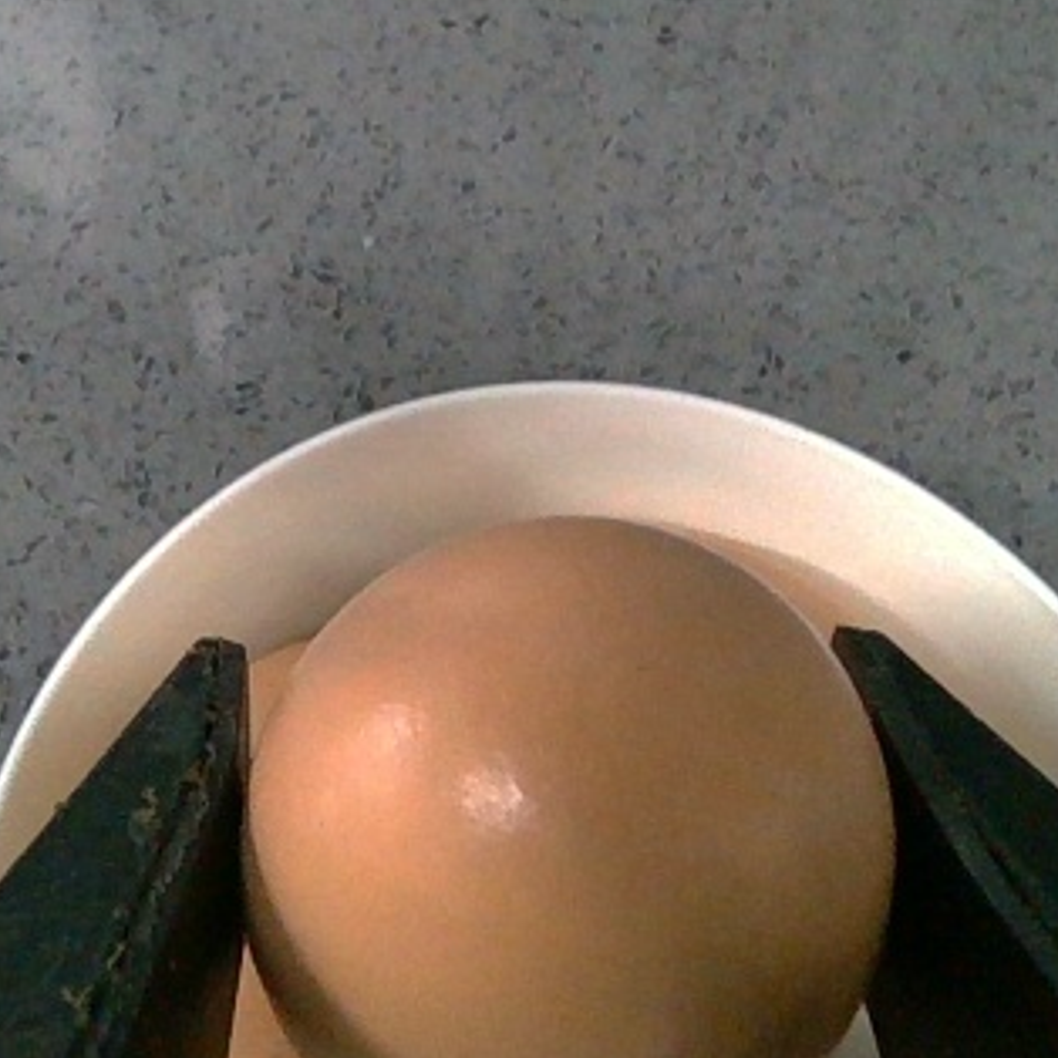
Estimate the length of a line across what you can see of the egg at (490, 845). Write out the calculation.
True size ≈ 3.8 cm
Edges: (247, 845), (891, 845)
Apparent size = 891 - 247 = 644 px
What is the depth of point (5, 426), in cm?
20.6
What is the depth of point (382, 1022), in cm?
7.5
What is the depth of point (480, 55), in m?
0.250
